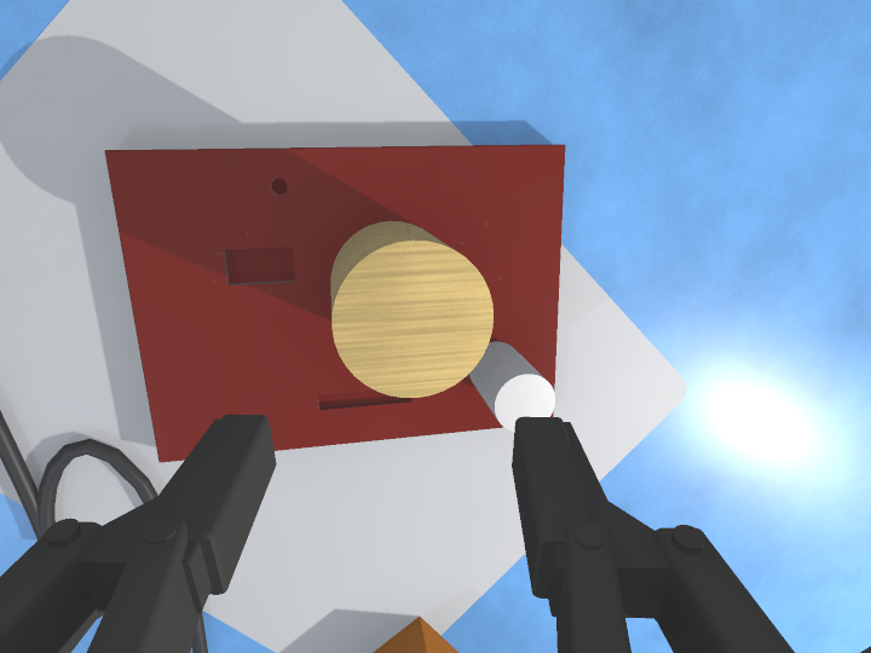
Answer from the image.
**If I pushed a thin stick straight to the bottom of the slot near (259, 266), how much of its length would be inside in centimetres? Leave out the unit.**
0.4

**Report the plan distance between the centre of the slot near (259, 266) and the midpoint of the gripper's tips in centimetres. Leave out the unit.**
4.3

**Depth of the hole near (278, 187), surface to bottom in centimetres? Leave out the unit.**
0.6

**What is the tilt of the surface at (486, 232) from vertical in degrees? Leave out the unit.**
90

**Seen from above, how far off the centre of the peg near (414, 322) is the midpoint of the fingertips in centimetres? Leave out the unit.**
1.7

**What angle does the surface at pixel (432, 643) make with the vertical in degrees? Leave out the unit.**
0

